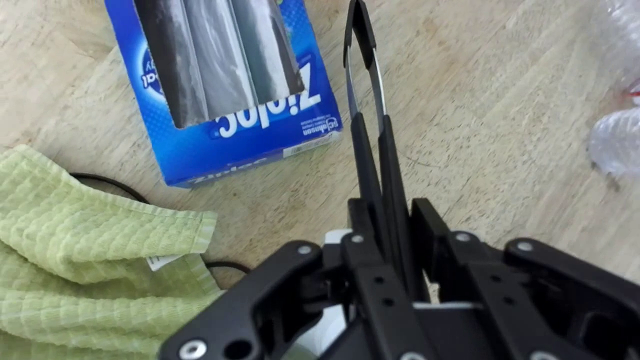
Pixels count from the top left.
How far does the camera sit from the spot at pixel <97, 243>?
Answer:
253 millimeters
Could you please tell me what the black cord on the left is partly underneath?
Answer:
The black cord is partly under the light green cloth.
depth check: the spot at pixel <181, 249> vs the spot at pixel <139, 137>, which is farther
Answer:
the spot at pixel <139, 137>
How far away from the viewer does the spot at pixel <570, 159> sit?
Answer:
363 millimeters
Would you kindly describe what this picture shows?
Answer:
A black gripper is holding a pair of tongs or tweezers with dark tips over a light wooden surface, with a blue Ziploc box, a light green cloth and some clear plastic objects around it.
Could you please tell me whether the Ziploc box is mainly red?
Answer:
No, the Ziploc box is mainly blue.
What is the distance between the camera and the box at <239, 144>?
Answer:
242 millimeters
